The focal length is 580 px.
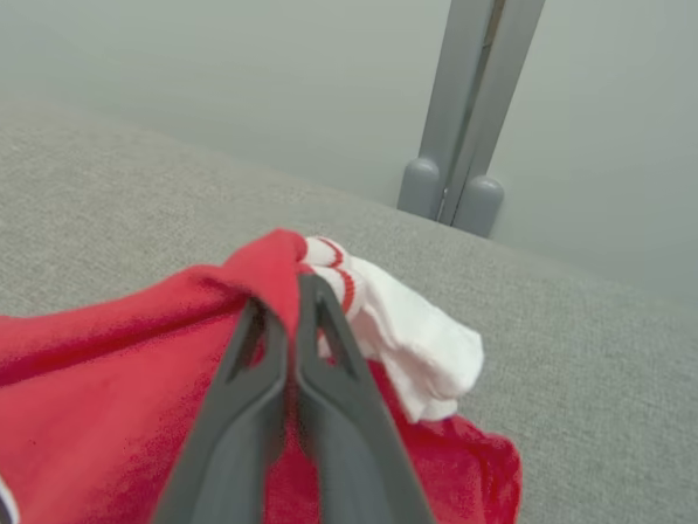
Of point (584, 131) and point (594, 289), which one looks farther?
point (584, 131)

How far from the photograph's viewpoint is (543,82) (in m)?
0.543

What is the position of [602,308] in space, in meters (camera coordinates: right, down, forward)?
(0.136, 0.024, 0.332)

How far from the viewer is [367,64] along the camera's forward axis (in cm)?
58.7

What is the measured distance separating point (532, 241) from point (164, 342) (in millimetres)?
570

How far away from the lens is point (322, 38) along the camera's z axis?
586 millimetres

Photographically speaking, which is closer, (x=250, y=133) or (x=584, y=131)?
(x=584, y=131)

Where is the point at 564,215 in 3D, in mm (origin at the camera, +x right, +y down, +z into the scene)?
(215, -48, 613)

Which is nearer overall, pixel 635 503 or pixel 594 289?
pixel 635 503

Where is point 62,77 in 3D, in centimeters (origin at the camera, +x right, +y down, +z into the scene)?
(-39.5, -25.7, 74.3)

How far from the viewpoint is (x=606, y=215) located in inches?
23.49

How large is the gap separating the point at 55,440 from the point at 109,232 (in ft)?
0.693

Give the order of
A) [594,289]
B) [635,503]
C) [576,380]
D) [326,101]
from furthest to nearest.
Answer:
[326,101] > [594,289] > [576,380] > [635,503]

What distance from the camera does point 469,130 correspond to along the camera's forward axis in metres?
0.594

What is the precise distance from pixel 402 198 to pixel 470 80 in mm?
153

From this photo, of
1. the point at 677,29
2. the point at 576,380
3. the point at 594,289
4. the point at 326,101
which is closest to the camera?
the point at 576,380

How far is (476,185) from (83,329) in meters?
0.542

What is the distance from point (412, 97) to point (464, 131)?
63mm

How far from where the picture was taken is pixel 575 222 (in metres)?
0.613

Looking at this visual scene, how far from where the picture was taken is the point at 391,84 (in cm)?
59.3

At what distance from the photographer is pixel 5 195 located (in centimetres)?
31.7

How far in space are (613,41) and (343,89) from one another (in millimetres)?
250

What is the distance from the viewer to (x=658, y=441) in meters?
0.265
